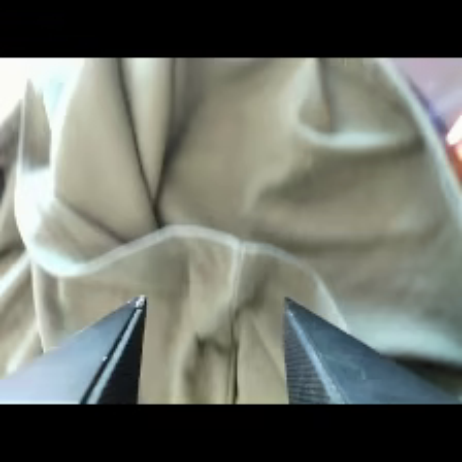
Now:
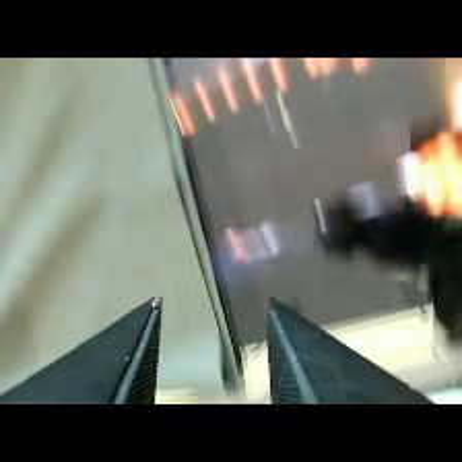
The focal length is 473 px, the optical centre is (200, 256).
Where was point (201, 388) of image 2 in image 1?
out of view
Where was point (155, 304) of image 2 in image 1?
on the gripper
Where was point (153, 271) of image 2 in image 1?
out of view
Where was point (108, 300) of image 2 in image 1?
out of view
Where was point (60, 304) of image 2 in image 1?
out of view
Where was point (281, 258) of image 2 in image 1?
out of view
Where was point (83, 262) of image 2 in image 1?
out of view
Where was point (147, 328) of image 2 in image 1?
on the gripper
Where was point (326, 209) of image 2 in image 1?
out of view
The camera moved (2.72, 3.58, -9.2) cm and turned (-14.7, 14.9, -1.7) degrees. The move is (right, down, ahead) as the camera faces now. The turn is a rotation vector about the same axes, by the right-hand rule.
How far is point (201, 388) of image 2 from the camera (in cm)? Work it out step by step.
In image 1: out of view, so can't triangulate
Estimated depth ≈ 30.5 cm
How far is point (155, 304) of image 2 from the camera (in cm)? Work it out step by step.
In image 1: it moves with the camera, so can't triangulate
Estimated depth ≈ 15.9 cm
